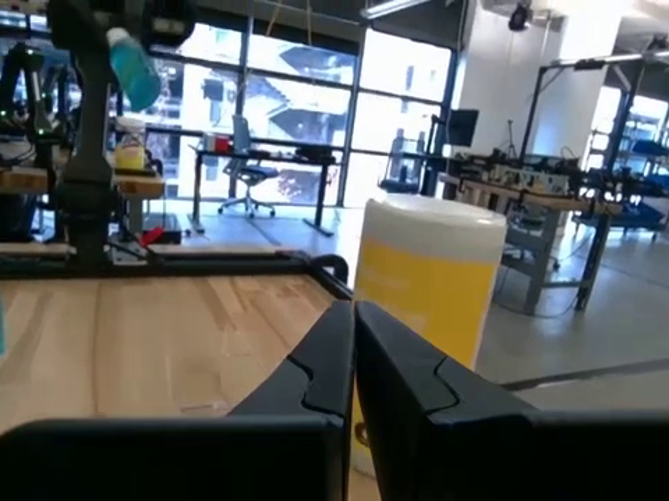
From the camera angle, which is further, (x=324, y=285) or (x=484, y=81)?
(x=484, y=81)

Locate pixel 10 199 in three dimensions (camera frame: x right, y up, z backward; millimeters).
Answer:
(-1242, 195, -1678)

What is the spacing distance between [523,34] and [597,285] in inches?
112.08

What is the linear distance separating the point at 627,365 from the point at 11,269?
3040 millimetres

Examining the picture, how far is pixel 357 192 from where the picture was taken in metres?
5.39

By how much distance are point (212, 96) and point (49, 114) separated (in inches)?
126.25

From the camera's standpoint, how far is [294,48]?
4.79 metres

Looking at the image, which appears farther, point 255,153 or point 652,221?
point 652,221

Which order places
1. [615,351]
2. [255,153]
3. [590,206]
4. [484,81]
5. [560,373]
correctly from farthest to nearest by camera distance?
[484,81] → [255,153] → [590,206] → [615,351] → [560,373]

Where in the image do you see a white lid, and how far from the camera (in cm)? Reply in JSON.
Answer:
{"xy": [436, 223], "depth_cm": 30.9}

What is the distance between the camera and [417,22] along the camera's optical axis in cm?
507.3

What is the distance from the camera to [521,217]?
361.8 centimetres

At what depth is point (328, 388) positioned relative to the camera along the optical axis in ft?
0.21

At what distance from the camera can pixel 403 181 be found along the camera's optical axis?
16.896ft

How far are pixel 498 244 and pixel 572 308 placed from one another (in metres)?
3.57

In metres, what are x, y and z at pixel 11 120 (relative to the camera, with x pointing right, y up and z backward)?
(-1.371, 0.553, -1.856)

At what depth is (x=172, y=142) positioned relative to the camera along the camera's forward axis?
455.4cm

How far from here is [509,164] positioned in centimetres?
369.9
